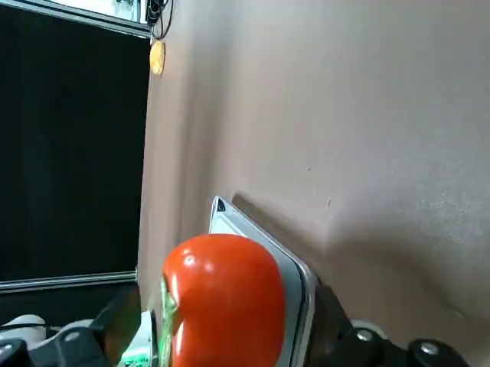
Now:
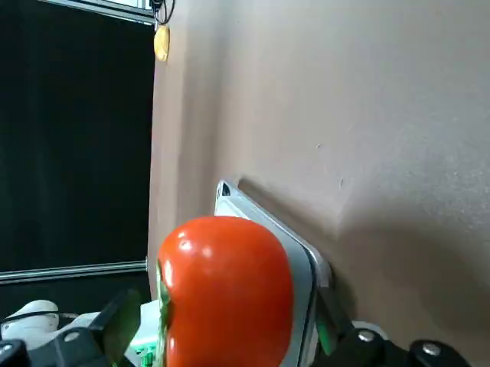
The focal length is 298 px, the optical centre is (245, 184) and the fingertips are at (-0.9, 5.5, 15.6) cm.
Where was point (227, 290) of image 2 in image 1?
[227, 301]
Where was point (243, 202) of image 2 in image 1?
[237, 218]
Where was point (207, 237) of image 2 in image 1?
[209, 254]
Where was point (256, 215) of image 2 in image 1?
[250, 230]
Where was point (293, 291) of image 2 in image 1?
[285, 302]
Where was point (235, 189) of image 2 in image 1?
[230, 205]
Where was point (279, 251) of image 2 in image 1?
[273, 266]
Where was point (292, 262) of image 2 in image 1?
[284, 276]
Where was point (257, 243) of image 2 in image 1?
[254, 260]
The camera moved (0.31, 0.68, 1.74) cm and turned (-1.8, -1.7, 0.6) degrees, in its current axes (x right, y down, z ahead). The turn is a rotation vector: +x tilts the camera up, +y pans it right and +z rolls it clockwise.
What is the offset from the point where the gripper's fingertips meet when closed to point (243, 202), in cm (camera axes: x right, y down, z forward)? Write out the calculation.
Same point in image 1: (237, 218)
Lens distortion: small
Corrected for the turn = (237, 218) rotated by (1.8, 1.7, -0.6) degrees = (246, 209)
Shift in y = 209 - 202 = 7 px, too small to triangulate
Estimated depth: about 26.1 cm
Right of the camera = (x - centre x) * depth / focal length = (243 - 245) * 26.1 / 298 = -0.2 cm
Down from the camera = (y - centre y) * depth / focal length = (202 - 184) * 26.1 / 298 = 1.6 cm
Offset = (right, down, depth) - fingertips = (-0.2, 1.6, 26.1) - (-0.9, 5.5, 15.6) = (0.7, -3.9, 10.5) cm
Between the fingers? no
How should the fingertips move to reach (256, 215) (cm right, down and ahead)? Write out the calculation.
Same point in image 1: (250, 230)
Lens distortion: small
Corrected for the turn = (250, 230) rotated by (1.8, 1.7, -0.6) degrees = (259, 220)
Shift in y = 220 - 215 = 5 px, too small to triangulate
Estimated depth: about 23.0 cm
Right of the camera = (x - centre x) * depth / focal length = (256 - 245) * 23.0 / 298 = 0.8 cm
Down from the camera = (y - centre y) * depth / focal length = (215 - 184) * 23.0 / 298 = 2.4 cm
Offset = (right, down, depth) - fingertips = (0.8, 2.4, 23.0) - (-0.9, 5.5, 15.6) = (1.7, -3.1, 7.4) cm
Between the fingers? no
